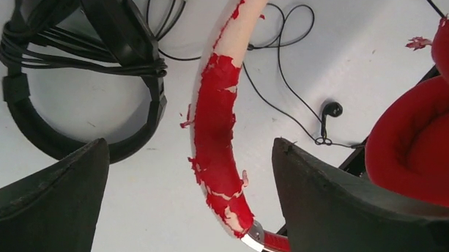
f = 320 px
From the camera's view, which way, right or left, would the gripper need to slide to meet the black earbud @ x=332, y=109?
right

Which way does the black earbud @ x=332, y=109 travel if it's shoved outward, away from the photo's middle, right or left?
right

